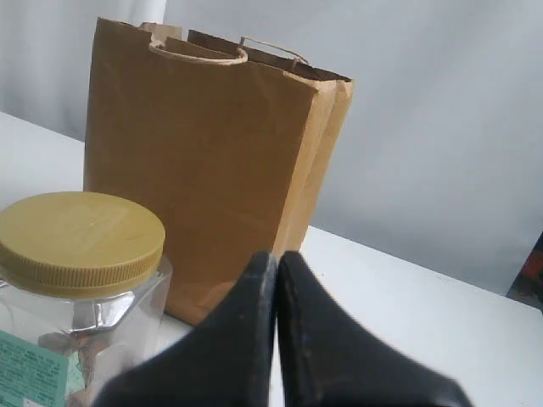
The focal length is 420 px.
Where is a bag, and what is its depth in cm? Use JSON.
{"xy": [204, 160], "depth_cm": 36.9}
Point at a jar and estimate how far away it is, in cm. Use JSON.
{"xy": [77, 280], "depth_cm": 21.8}
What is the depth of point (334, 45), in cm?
74.2
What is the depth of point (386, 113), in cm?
73.9
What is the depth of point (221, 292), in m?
0.401
